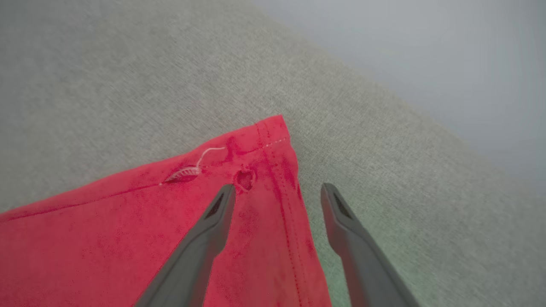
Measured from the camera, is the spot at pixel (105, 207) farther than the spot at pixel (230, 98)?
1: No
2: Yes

1

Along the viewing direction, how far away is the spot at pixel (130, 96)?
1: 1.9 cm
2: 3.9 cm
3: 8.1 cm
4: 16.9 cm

4

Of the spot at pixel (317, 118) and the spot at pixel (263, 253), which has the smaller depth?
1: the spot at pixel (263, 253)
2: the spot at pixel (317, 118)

1

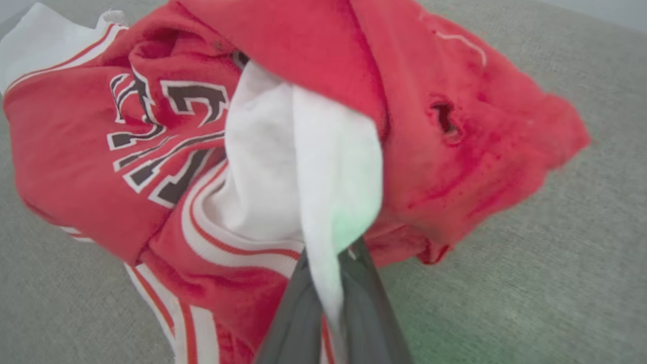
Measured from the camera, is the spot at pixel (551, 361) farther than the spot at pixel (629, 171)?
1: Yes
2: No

2

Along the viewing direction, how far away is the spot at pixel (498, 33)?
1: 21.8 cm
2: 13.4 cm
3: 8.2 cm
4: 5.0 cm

1

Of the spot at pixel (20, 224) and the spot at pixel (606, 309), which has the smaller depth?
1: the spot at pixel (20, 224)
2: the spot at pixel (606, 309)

2

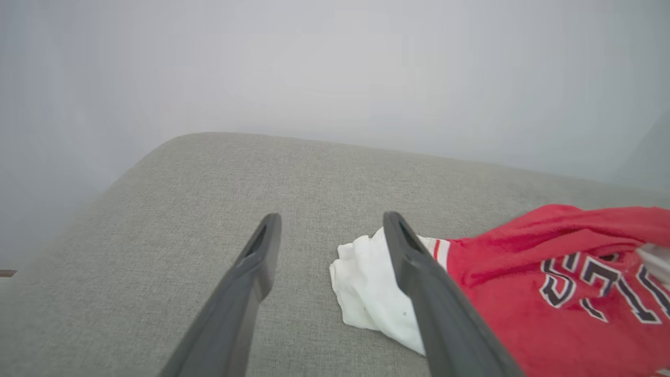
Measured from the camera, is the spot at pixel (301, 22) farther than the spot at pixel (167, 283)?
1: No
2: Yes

2

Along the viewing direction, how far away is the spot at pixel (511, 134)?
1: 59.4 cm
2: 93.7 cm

1

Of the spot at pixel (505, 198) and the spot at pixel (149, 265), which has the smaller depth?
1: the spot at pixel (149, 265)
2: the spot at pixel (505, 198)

1

